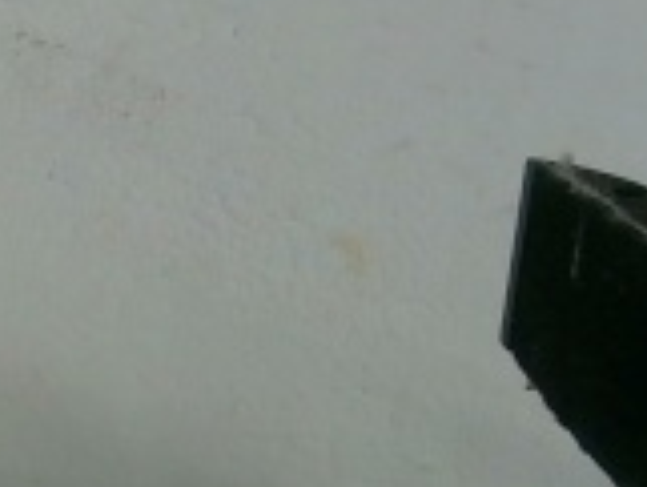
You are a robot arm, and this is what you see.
Input: Identify whichever of the spot at <150, 315> and the spot at <419, 215> lies farther from the camera. Answer in a sentence.
Output: The spot at <419, 215> lies farther out.
Input: From the viewpoint of this shot, is the spot at <178, 259> under 8.8 cm away? Return a boolean.
Output: false
Input: Checking: how far is the spot at <339, 219> from my camera right now? Tell me briefly.
Output: 19.0 cm from the camera.
